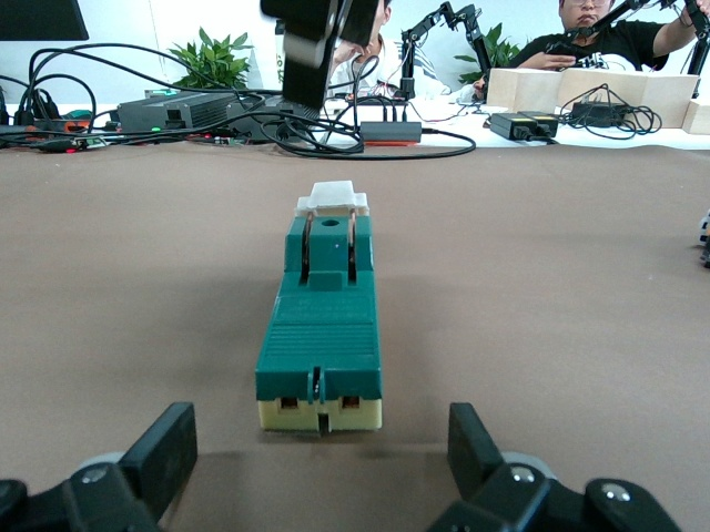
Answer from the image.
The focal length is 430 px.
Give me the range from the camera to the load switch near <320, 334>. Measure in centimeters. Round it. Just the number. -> 16
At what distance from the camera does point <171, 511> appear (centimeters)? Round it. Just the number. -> 13
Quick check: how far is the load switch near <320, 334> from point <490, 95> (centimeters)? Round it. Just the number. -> 114
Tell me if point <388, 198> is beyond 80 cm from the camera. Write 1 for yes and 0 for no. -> 0
